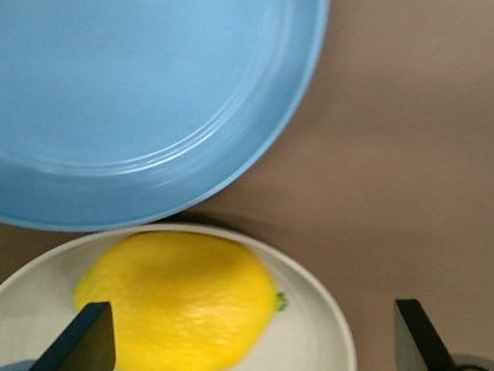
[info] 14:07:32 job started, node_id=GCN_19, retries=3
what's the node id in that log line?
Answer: the node id is GCN_19.
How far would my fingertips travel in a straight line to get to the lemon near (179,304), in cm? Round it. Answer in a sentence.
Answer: From the fingertips, the distance to the lemon near (179,304) comes to 5 cm.
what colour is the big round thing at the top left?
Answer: it's light blue.
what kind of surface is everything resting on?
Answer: it's all on a plain brownish surface.
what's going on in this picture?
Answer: a yellow lemon sits in an off-white dish beside a big blue plate, with dark gripper fingers poking in at the bottom.
